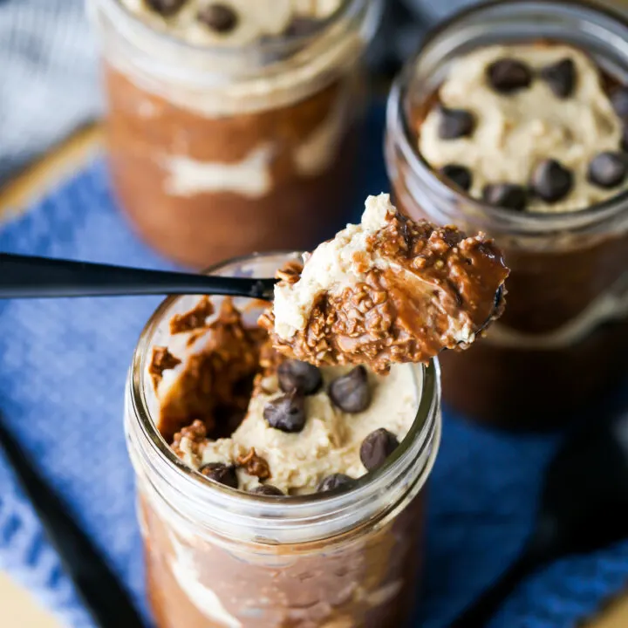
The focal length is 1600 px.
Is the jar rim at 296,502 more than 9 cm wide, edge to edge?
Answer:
no
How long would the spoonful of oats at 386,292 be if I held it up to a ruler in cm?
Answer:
I'd put the spoonful of oats at 386,292 at 5.7 cm.
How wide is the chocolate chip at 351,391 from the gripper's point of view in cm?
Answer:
Just about 1.0 cm.
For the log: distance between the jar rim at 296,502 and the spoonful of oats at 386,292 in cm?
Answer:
5.1 cm
